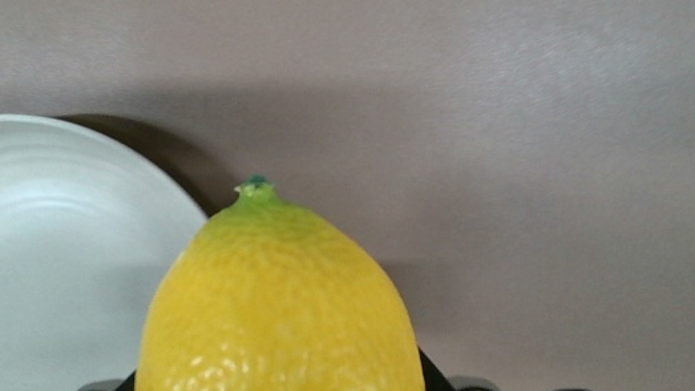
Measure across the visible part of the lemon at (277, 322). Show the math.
Physical span ≈ 5.5 cm
Edges: (145, 322), (409, 322)
Apparent span = 409 − 145 = 264 px
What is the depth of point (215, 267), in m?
0.100
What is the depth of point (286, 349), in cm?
8.8
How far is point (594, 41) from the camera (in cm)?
20.9
